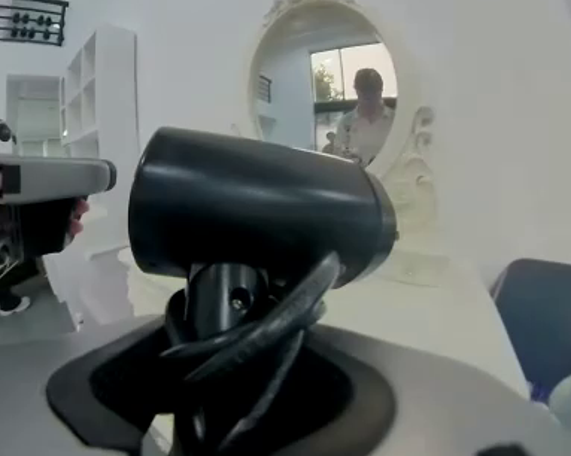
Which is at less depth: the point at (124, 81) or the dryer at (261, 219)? The dryer at (261, 219) is closer.
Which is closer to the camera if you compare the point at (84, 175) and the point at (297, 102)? Closer: the point at (84, 175)
